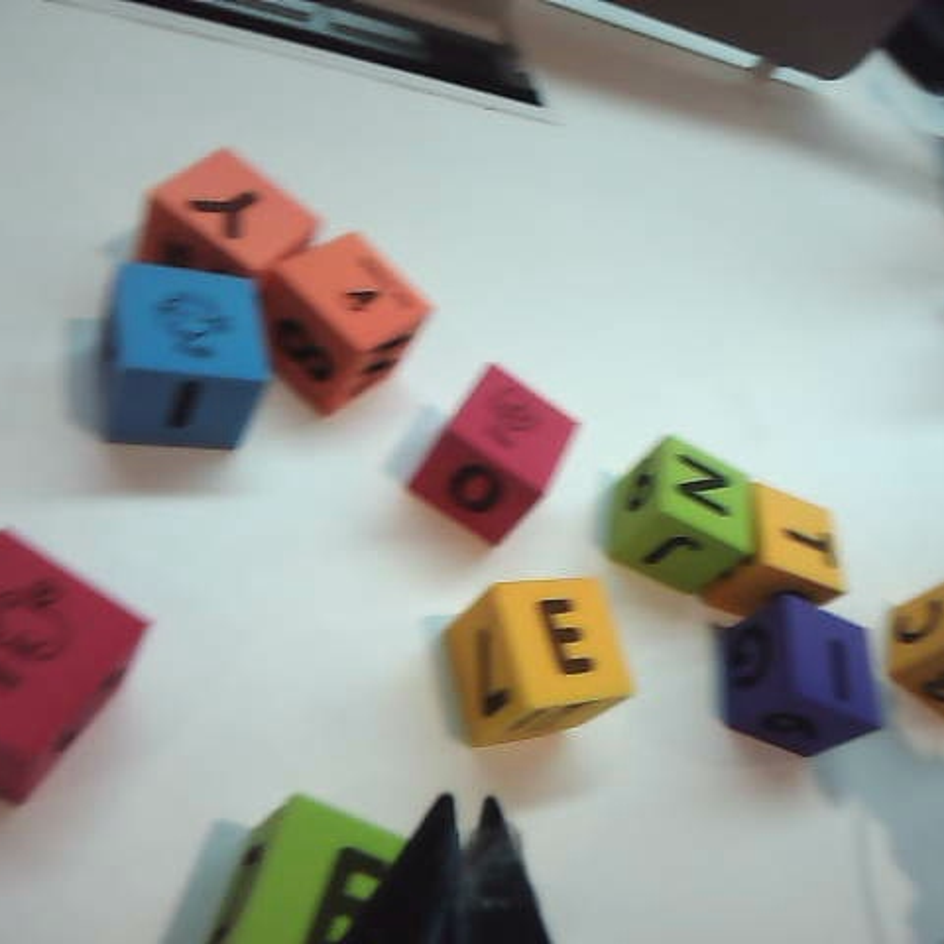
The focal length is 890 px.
1. Please say which is farther from the gripper's fingertips: the lime green block located at column 681, row 520 or the red block located at column 16, row 653.
lime green block
2. The red block located at column 16, row 653 doesn't move. Which way, right or left, does the yellow cube located at column 537, row 649 need to travel in the image to reach it?
left
